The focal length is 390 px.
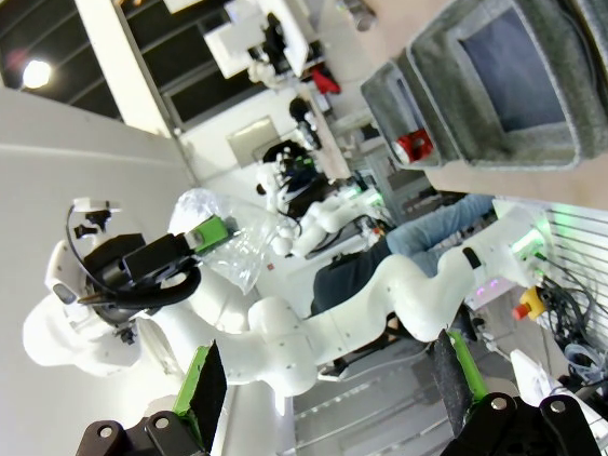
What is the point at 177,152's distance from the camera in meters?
5.83

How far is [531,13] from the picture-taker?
0.29 m

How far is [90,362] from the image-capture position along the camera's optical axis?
464 mm

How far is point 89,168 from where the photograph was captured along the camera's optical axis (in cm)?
306.4

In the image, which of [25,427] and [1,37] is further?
[1,37]

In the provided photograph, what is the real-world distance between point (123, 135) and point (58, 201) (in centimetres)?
200.2

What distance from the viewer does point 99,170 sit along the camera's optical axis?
3.27 metres

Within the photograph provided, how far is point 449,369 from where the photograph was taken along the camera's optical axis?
121 mm

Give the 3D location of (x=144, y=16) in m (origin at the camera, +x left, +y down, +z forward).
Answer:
(2.667, -3.534, 5.592)

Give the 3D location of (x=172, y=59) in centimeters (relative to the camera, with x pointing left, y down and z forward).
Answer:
(214.5, -274.1, 582.8)

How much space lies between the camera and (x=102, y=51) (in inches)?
202.65

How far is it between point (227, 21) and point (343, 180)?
4520 mm

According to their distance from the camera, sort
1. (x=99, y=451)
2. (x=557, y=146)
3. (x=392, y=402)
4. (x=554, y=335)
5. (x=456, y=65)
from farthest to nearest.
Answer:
(x=392, y=402), (x=554, y=335), (x=456, y=65), (x=557, y=146), (x=99, y=451)

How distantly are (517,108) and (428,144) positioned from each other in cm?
23.5

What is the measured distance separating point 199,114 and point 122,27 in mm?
1932

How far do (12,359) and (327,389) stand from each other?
3.86 m

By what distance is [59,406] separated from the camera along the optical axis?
1531 mm

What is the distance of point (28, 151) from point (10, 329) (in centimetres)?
138.3

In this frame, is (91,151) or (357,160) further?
(91,151)

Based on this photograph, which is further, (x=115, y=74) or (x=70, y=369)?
(x=115, y=74)

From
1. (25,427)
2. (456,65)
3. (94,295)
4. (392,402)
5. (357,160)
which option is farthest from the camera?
(392,402)

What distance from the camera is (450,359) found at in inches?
4.78

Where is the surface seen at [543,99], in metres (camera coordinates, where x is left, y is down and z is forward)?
(-0.305, -0.168, 0.425)
